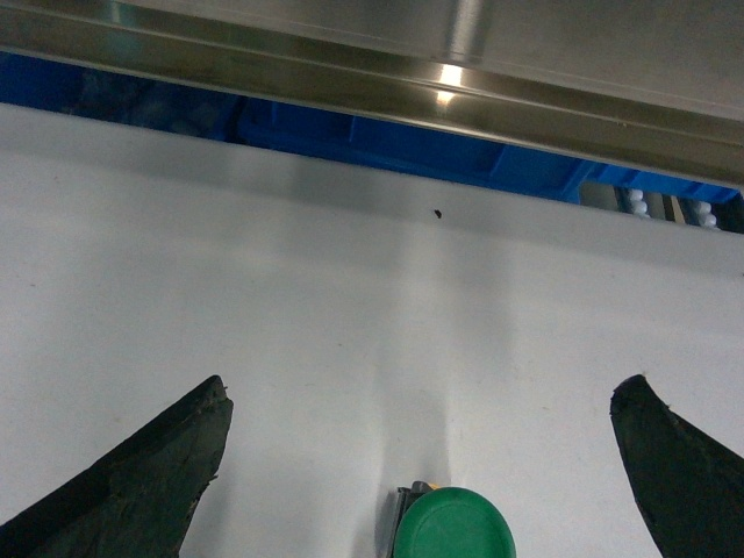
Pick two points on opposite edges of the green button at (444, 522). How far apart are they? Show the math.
Actual size ≈ 3.2 cm
Opposite edges: (400, 522), (506, 522)
Size in the image = 506 − 400 = 106 px
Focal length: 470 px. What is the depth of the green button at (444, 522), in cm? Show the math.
Distance from the camera = focal length × actual size ÷ size in the image = 470 × 3.2 ÷ 106 = 14.2 cm
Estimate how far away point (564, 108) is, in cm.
20.9
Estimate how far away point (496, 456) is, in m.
0.22
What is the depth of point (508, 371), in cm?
24.5
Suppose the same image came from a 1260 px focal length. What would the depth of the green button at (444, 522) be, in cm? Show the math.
Distance from the camera = focal length × actual size ÷ size in the image = 1260 × 3.2 ÷ 106 = 38.0 cm
